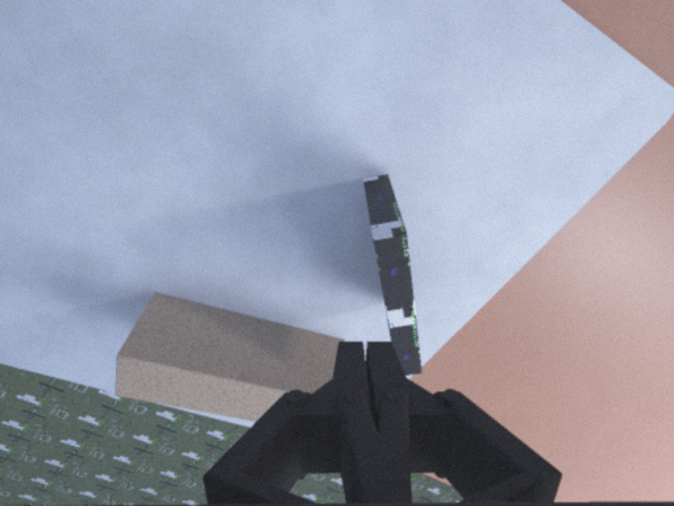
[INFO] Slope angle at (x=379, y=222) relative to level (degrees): 90°
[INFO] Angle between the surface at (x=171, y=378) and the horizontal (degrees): 0°
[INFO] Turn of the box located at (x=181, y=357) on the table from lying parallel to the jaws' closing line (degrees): 21°
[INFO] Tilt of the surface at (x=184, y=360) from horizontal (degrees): 90°
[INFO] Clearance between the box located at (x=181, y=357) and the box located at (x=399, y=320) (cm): 5.0 centimetres
